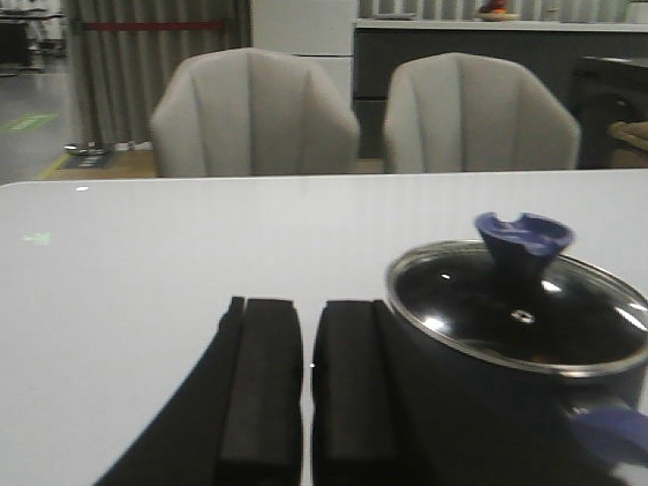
<question>What distance is the spot at (339, 353) from the camera at? Reply in plain English.</question>
<answer>It's 3.9 in away.</answer>
<question>Does the spot at (623, 76) lie farther from the camera than the spot at (360, 389)? Return a boolean.</question>
<answer>True</answer>
<question>Depth check: which is nearer the camera, the spot at (73, 241) or the spot at (373, 481)? Reply in plain English.</question>
<answer>Closer: the spot at (373, 481)</answer>
<question>Let me check the distance from the spot at (360, 389) to the spot at (360, 356). Reply in plain English.</question>
<answer>They're about 0.3 in apart.</answer>
